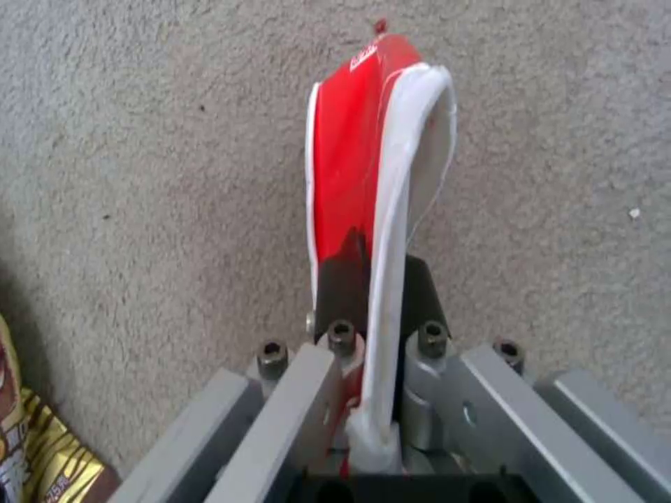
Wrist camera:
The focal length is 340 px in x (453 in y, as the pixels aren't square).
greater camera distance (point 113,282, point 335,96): point 113,282
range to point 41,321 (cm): 18.7
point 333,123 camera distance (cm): 13.5
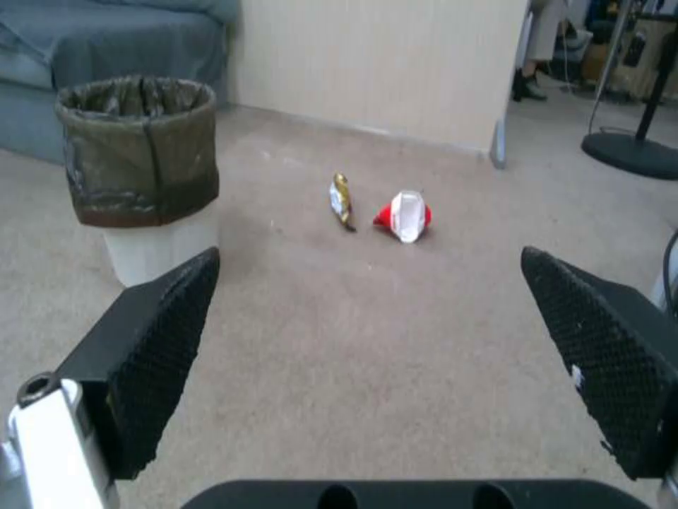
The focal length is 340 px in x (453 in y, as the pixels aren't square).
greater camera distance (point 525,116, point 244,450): point 525,116
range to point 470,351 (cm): 60.8
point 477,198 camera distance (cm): 110.8
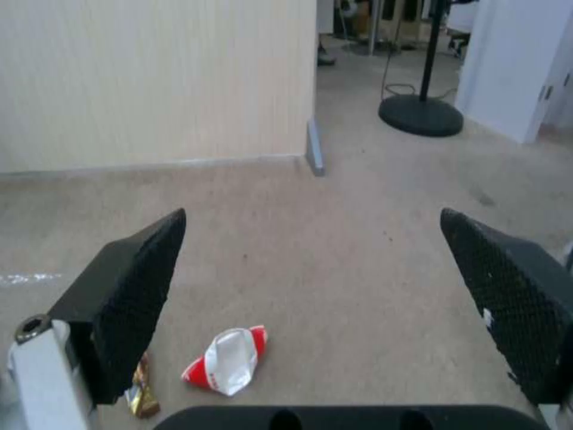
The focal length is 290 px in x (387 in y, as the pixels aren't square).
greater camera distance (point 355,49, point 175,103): point 355,49
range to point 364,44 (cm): 297.7
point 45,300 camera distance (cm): 64.0
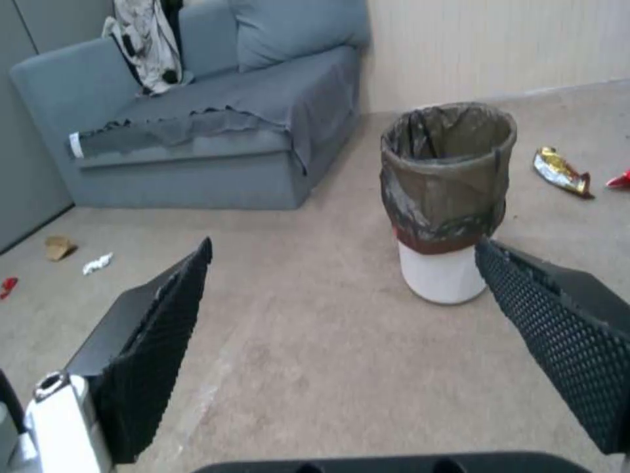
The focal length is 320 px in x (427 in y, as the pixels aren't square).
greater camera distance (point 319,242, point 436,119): point 319,242
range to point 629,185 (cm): 83.2
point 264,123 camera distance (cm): 103.8
